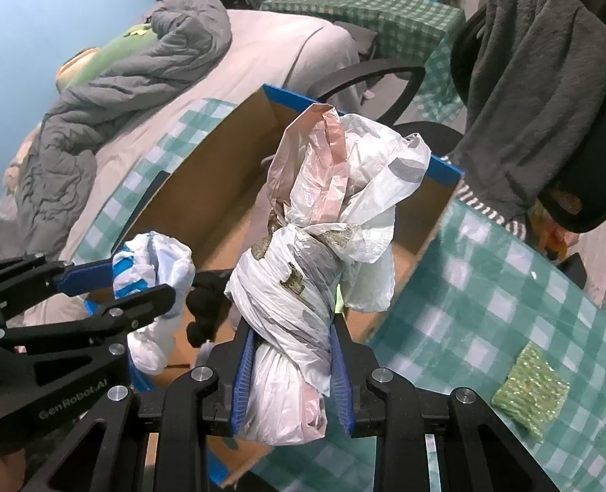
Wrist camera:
From where the camera stands, is the knotted white bag at (304, 285) or point (143, 112) closer?
The knotted white bag at (304, 285)
From where the camera stands, is point (485, 131) or point (282, 396) closer?
Point (282, 396)
From where the camera stands, is point (270, 61) or point (95, 386) closer?
Point (95, 386)
